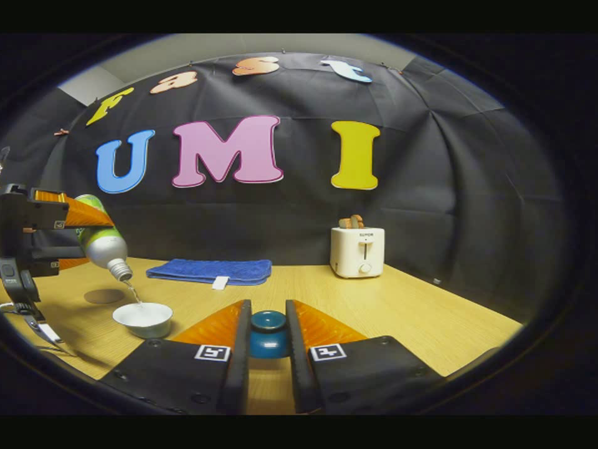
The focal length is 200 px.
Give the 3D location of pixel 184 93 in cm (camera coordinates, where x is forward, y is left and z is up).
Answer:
(51.6, 41.2, 59.2)

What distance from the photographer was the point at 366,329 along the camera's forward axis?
23.8 cm

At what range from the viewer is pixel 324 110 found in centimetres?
57.1

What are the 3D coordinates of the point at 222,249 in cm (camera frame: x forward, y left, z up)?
(61.9, 25.4, -9.6)

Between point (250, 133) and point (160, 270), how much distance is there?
55.6cm

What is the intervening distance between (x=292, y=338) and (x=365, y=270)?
0.400 metres

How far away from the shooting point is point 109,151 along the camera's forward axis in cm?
46.2

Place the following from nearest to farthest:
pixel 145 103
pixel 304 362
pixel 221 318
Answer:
1. pixel 304 362
2. pixel 221 318
3. pixel 145 103

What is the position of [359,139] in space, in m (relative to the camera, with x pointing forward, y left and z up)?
(0.571, -0.204, 0.309)

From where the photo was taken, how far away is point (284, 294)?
0.402 m

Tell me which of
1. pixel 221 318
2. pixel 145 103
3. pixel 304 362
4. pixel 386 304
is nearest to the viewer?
pixel 304 362

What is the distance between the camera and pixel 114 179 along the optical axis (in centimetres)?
48.8

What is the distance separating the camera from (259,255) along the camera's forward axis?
2.092ft

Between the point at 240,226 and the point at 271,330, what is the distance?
53.8cm

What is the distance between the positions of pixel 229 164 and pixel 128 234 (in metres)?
0.511

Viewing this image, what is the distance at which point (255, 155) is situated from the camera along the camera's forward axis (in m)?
0.572

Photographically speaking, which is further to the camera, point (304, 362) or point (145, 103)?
point (145, 103)

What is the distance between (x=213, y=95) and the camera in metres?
0.540

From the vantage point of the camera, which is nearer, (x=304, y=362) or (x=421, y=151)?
(x=304, y=362)

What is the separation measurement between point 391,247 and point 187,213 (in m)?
0.694

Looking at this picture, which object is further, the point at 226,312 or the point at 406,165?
the point at 406,165

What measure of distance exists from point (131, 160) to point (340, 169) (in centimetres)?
73.7

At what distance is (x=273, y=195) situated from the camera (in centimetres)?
60.1
